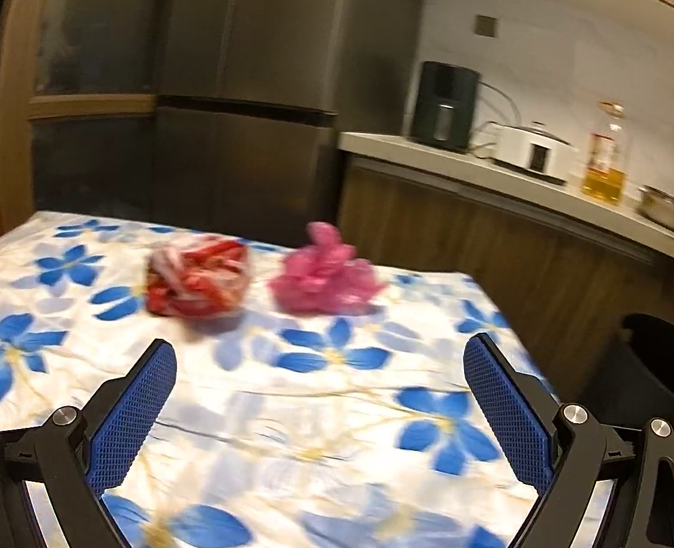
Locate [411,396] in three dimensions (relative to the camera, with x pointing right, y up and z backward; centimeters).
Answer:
(6.2, -10.3, -28.3)

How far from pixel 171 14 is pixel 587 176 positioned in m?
1.568

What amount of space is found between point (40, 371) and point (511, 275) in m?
0.956

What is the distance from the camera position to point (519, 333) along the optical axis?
35.35 inches

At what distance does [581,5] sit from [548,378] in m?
1.357

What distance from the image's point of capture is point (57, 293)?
0.947 feet

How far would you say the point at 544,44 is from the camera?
39.58 inches

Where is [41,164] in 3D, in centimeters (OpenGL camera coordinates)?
(-95.1, 33.1, -81.6)

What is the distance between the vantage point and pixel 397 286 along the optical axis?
0.515m

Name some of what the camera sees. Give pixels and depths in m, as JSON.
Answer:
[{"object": "bunched pink bag", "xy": [325, 272], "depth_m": 0.350}, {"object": "crumpled red-and-white bag", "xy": [199, 275], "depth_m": 0.278}]

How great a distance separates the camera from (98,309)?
0.294m

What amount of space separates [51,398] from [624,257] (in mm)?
1078

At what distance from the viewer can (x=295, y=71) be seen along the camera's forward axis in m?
0.803

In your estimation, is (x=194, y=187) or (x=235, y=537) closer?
(x=235, y=537)

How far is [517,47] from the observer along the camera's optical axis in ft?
3.481

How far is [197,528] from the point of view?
5.99 inches

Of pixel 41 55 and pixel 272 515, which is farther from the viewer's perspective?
pixel 41 55
